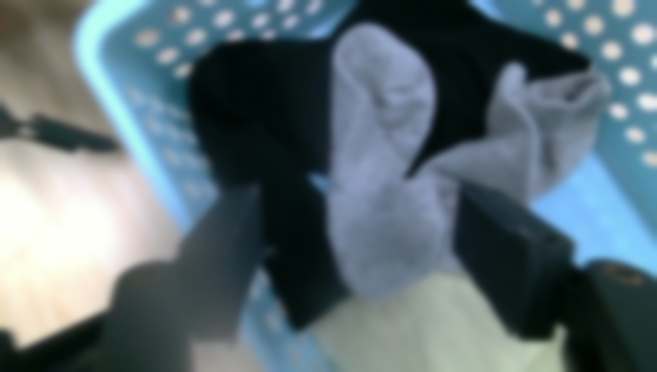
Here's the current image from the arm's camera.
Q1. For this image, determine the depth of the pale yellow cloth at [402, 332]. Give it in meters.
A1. 0.19

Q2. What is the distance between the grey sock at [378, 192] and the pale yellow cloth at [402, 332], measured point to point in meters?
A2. 0.08

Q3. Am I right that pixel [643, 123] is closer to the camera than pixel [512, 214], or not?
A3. No

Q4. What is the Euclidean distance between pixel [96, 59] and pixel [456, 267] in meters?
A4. 0.19

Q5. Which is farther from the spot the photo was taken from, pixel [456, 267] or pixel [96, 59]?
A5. pixel [456, 267]

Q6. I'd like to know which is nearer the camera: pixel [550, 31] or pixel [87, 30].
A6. pixel [87, 30]

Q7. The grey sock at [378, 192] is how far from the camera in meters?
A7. 0.17

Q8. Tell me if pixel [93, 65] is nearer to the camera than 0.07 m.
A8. No

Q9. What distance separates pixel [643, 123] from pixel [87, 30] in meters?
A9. 0.26

